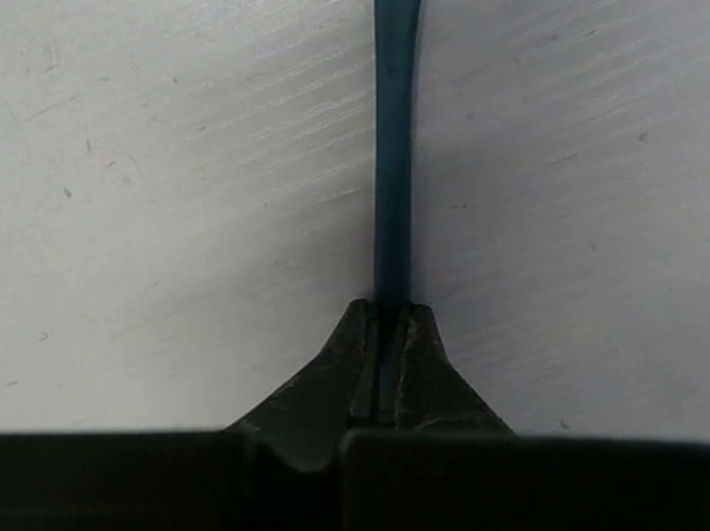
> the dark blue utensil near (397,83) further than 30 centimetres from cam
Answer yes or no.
No
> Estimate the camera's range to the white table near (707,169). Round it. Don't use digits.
Thirteen centimetres
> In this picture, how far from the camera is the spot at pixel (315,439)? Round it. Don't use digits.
Eight centimetres
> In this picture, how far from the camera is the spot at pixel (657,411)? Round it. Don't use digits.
Sixteen centimetres
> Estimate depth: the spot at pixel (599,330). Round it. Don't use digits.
Fifteen centimetres
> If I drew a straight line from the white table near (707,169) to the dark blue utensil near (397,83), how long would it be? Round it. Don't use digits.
Seven centimetres
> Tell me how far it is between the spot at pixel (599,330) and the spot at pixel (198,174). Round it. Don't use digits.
Nine centimetres
